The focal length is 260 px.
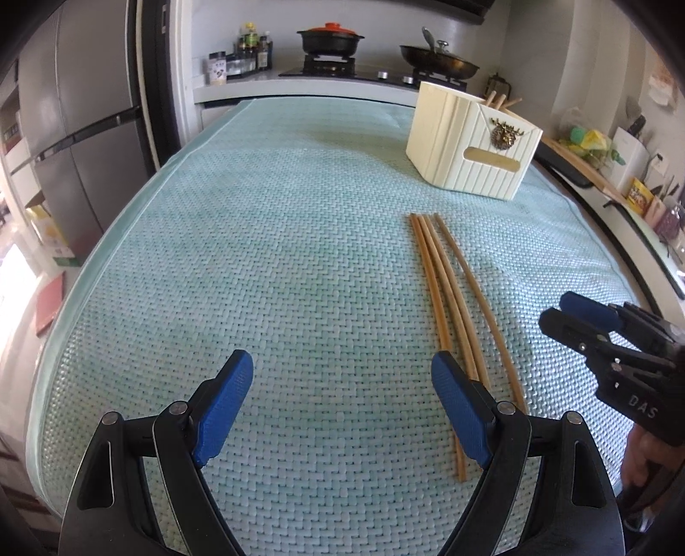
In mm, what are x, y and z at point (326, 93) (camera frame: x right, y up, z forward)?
(-39, 532, 604)

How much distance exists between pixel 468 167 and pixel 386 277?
0.680ft

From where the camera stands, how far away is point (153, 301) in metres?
0.164

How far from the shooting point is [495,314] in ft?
0.606

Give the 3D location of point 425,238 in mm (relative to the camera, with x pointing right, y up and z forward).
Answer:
(78, 41, 232)

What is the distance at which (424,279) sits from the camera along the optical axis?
0.668 ft

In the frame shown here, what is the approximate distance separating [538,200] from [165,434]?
54.1 centimetres

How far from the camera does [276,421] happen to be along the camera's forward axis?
0.126m

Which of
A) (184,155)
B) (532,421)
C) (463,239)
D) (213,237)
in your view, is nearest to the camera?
(532,421)

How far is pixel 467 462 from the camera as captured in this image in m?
0.113

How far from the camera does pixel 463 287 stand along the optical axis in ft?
0.665

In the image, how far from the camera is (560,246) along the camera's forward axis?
0.272m

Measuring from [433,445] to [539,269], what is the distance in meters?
0.231

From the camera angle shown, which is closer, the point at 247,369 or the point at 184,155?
the point at 247,369

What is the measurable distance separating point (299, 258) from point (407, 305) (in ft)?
0.299

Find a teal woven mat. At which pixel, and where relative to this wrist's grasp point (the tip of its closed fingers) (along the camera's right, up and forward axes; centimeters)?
[266, 265], offset (-5.7, 4.8, 6.9)

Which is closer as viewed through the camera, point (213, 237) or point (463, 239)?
point (213, 237)

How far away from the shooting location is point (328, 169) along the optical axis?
1.029ft
